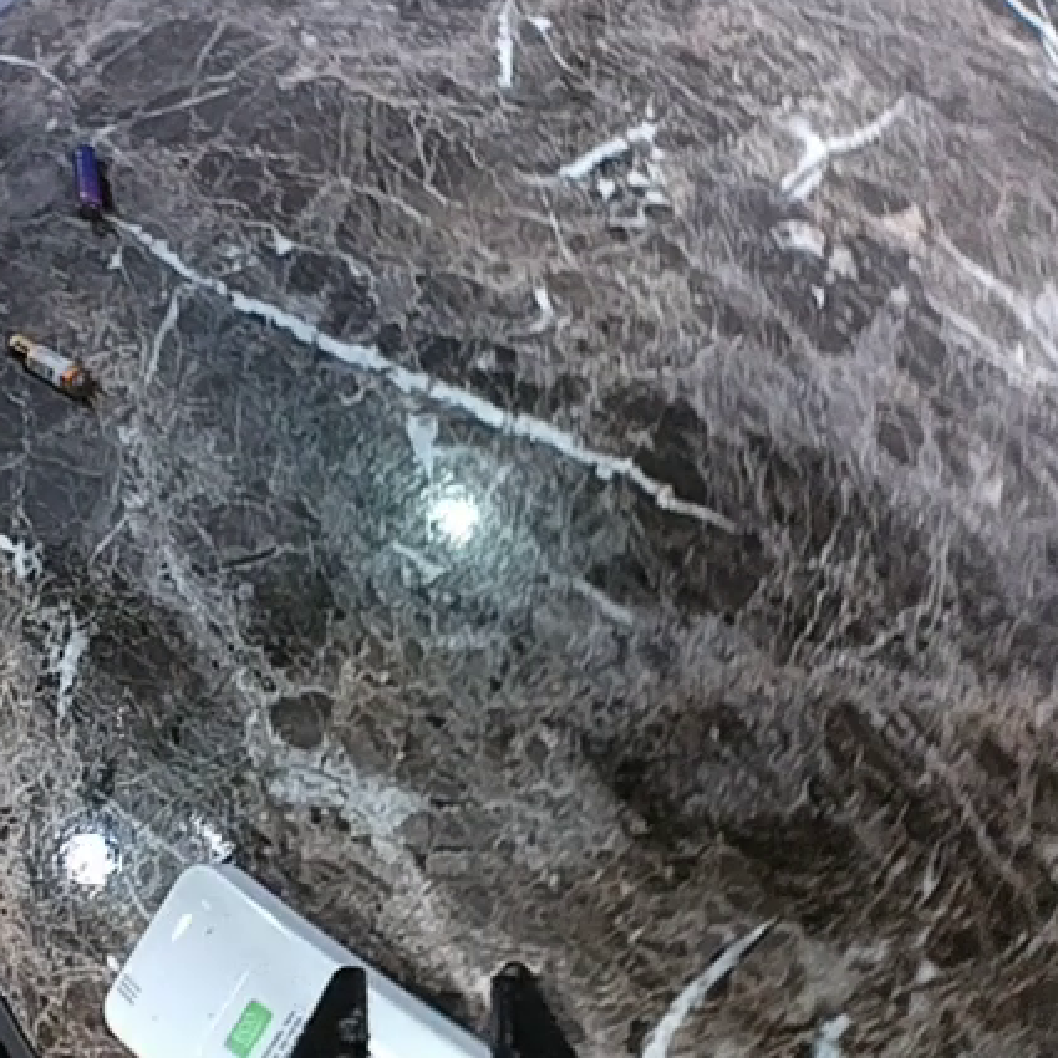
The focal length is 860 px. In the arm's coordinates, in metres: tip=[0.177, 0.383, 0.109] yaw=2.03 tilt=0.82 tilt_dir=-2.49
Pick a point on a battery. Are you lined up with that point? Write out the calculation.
Battery: pixel (60, 372)
Spot straight below the gripper: (521, 936)
Offset right in the image: about -0.155 m
Offset up in the image: about 0.179 m
Image right, in the arm's axes = (cos(yaw), sin(yaw)) = (cos(2.03), sin(2.03)) = (-0.443, 0.896)
Image up, in the arm's axes = (-sin(yaw), cos(yaw)) = (-0.896, -0.443)
Move = offset right * image right + offset up * image up = -0.155 * (-0.443, 0.896) + 0.179 * (-0.896, -0.443) = (-0.092, -0.218) m
Target = tip + move = (0.177, 0.383) + (-0.092, -0.218) = (0.085, 0.165) m
Length of the move = sqrt((-0.092)^2 + (-0.218)^2) = 0.237 m
Lined up (within 0.02 m)? 0.237 >= 0.02, so no
